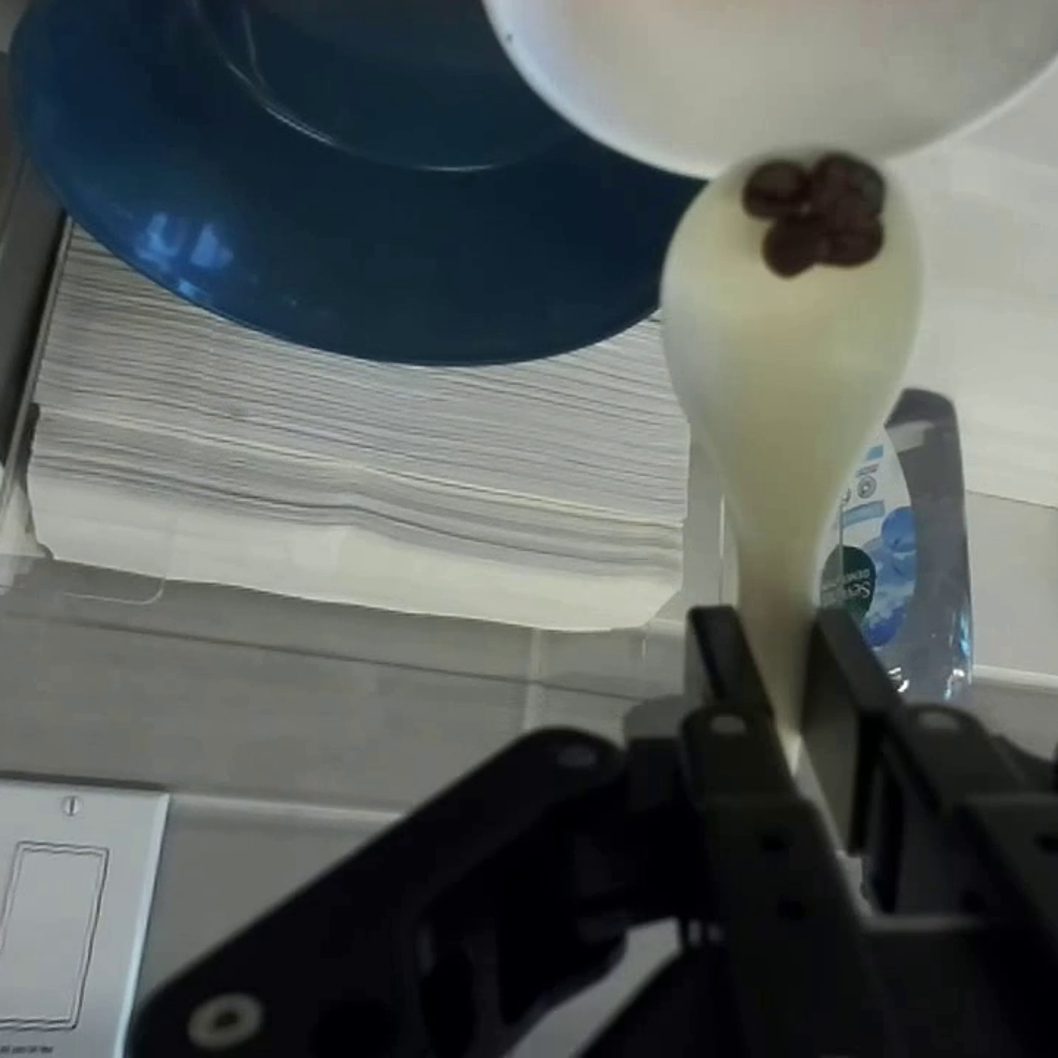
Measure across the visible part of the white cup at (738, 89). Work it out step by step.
Actual span ≈ 7.7 cm
Opposite edges: (534, 89), (1030, 89)
Apparent span = 1030 - 534 = 496 px
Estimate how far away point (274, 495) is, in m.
0.37
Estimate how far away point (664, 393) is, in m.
0.43
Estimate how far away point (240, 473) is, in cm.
36.7
